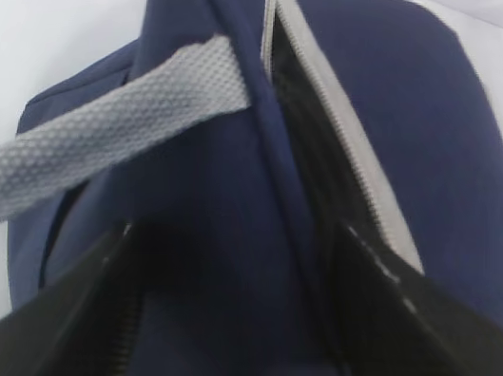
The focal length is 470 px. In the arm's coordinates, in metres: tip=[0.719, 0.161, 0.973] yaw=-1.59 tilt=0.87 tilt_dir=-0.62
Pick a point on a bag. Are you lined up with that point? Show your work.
Bag: at (272, 190)
Spot straight below the gripper: (238, 255)
Gap right in the image: about -0.007 m, ignoring height (the point only appears right of the landing spot because of the viewpoint)
Gap up in the image: about 0.013 m
Image right, in the arm's axes = (cos(yaw), sin(yaw)) = (cos(-1.59), sin(-1.59)) = (-0.019, -1.000)
Image up, in the arm's axes = (-sin(yaw), cos(yaw)) = (1.000, -0.019)
Move = gap right * image right + gap up * image up = -0.007 * (-0.019, -1.000) + 0.013 * (1.000, -0.019) = (0.013, 0.007) m
Target = tip + move = (0.719, 0.161) + (0.013, 0.007) = (0.732, 0.168) m
Distance to move = sqrt(0.013^2 + 0.007^2) = 0.015 m
Lined up (within 0.02 m)? 0.015 < 0.02, so yes
